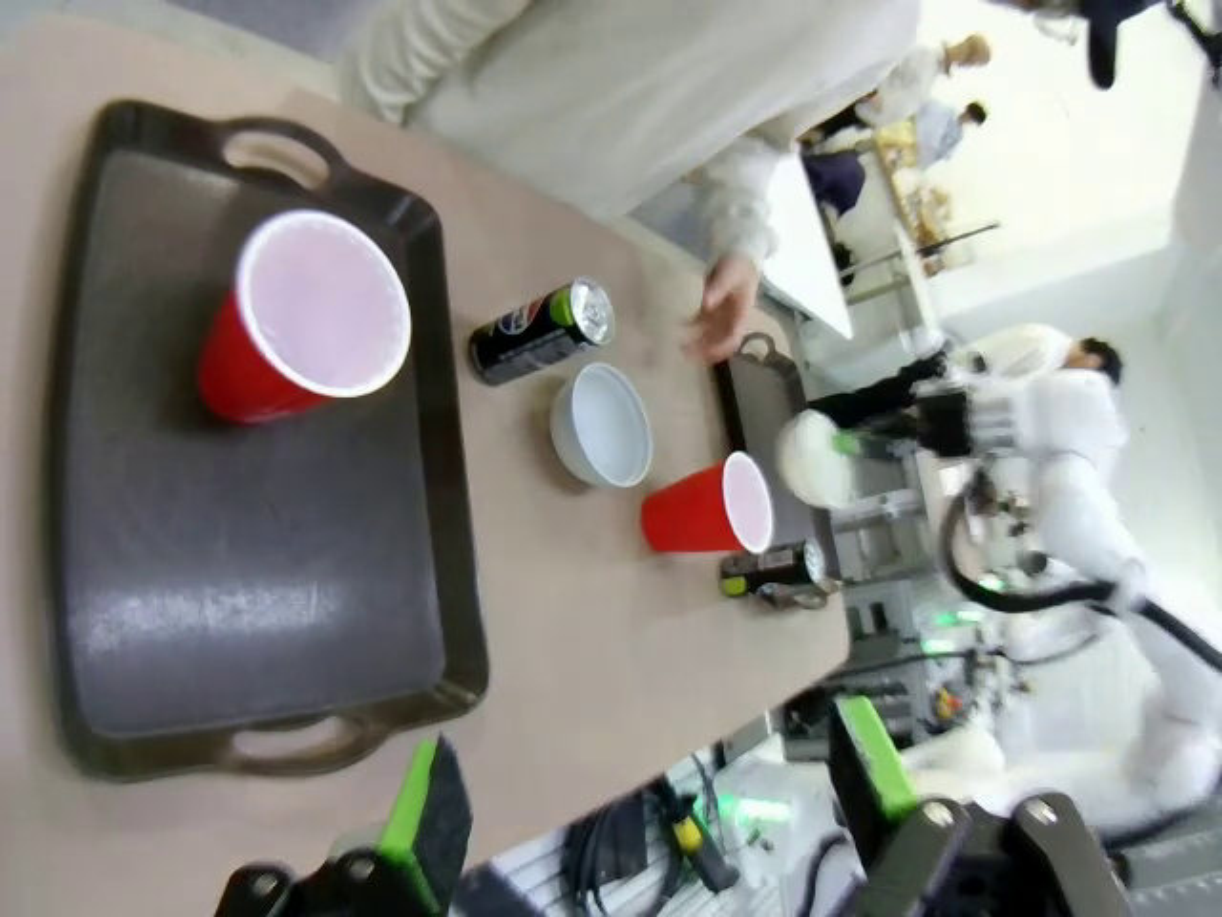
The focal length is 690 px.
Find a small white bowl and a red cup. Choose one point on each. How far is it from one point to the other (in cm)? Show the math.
Small white bowl: at (600, 409), depth ≈ 63.3 cm
Red cup: at (715, 511), depth ≈ 62.5 cm
Offset across the image ≈ 13.9 cm
Depth offset = 63.3 - 62.5 = 0.8 cm
Total distance = sqrt(offset across the image^2 + depth offset^2) = sqrt(13.9^2 + 0.8^2) = 13.9 cm
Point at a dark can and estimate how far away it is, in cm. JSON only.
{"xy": [566, 323], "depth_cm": 48.1}
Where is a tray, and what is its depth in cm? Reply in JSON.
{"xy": [256, 577], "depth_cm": 35.6}
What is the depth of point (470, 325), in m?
0.550
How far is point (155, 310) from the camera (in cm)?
32.9
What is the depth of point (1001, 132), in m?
3.388
